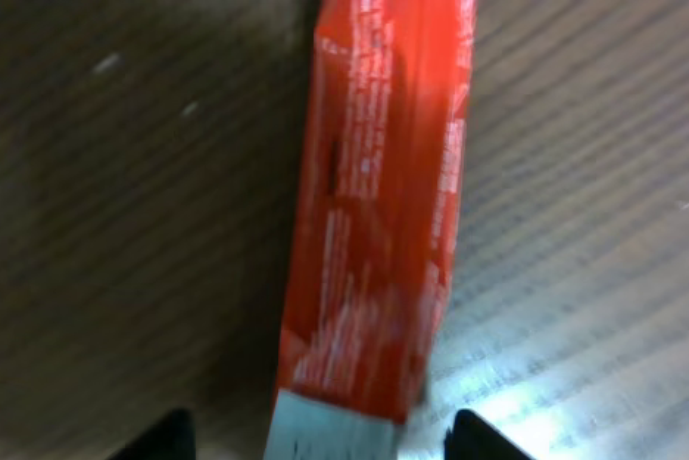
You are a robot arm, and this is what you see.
Operator: Please report the left/right offset of the packet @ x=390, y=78 from the gripper. [cm] Positive means left.
Robot: -1.3
Operator: How far do you have to raise or lower the gripper, in its own frame, to point straight at the packet in cm? Use signs: + is up.
Robot: 6.5
Operator: Given the gripper's current pointing direction, how far ahead of the fingertips is the packet in cm?
Robot: 1.7
